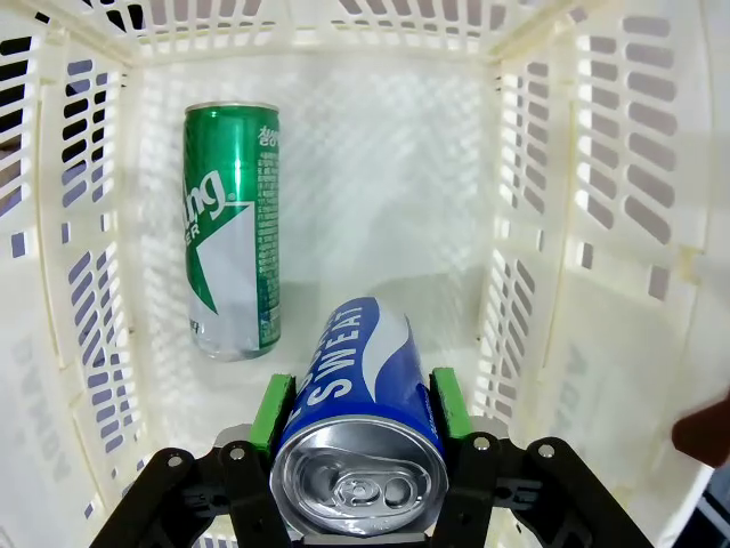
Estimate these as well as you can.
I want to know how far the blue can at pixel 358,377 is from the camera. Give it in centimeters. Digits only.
12.3
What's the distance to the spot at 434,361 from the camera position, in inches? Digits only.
10.8
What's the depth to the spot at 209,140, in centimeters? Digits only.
18.4
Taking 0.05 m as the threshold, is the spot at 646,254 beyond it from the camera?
Yes.
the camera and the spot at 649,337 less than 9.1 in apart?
Yes.
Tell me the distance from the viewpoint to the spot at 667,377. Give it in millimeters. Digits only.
98
